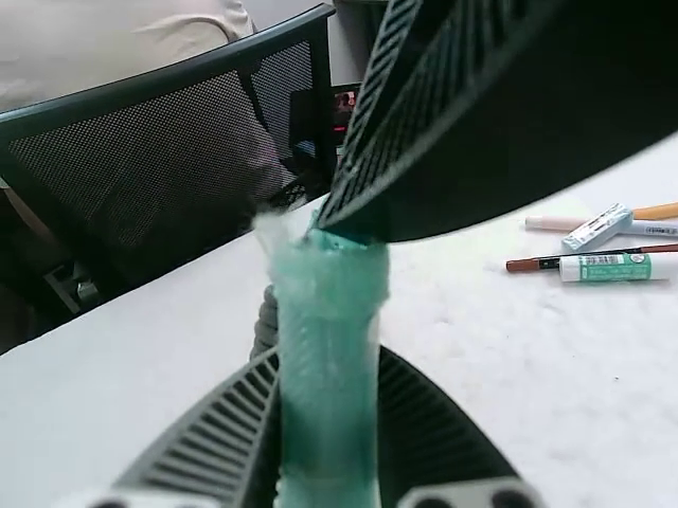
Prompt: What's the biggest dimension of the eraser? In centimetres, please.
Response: 6 cm

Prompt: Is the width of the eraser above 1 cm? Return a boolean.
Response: true

